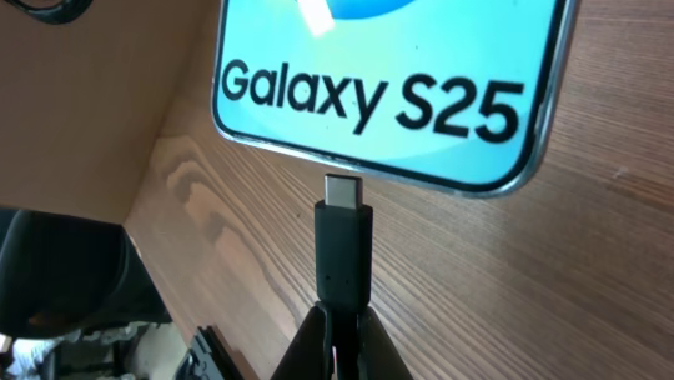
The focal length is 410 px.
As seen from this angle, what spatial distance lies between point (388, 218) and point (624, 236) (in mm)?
181

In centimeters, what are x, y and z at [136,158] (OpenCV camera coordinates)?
(-37.7, -6.0, 76.6)

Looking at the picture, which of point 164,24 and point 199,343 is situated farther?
point 164,24

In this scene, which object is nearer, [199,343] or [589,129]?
[589,129]

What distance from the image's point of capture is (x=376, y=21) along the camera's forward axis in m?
0.07

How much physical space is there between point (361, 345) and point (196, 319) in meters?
0.55

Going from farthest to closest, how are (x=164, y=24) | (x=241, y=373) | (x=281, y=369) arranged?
(x=164, y=24) → (x=241, y=373) → (x=281, y=369)

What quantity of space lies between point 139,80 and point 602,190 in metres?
0.71

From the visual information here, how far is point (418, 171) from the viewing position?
6.4 centimetres

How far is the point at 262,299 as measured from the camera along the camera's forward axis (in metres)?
0.47

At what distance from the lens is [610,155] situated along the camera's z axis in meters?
0.26

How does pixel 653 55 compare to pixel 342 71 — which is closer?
pixel 342 71

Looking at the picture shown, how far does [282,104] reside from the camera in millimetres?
79

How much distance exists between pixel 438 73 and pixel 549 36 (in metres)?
0.02

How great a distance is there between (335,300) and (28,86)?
723mm

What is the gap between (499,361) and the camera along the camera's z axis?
0.28 meters

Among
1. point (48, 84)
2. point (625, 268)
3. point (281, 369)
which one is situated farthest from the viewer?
point (48, 84)

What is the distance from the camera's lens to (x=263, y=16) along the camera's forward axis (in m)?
0.08

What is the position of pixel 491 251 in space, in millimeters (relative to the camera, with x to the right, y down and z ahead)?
(115, 46, 300)

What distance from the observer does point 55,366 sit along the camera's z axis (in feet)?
6.22

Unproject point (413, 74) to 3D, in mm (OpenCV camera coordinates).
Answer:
(12, -18, 64)

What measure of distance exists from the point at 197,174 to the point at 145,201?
0.19m

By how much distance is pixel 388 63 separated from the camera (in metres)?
0.07
